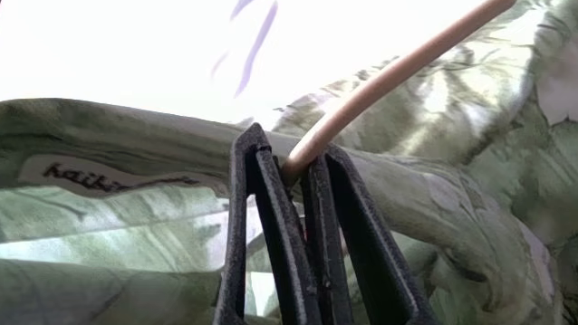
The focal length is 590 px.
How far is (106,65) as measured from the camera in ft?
1.931

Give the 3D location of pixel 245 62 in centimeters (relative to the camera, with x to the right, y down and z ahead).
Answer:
(-3.8, -8.5, 49.6)

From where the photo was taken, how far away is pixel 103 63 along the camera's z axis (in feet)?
1.938

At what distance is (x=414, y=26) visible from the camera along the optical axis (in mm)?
418

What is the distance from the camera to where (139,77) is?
1.841 feet

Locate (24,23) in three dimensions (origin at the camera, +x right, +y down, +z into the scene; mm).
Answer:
(-316, -166, 674)

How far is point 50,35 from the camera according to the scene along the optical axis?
64.4 centimetres

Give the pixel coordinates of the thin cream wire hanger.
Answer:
(395, 77)

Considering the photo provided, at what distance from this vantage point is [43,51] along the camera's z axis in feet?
2.125

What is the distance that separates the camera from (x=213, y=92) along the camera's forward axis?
1.670ft

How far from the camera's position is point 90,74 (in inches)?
23.63
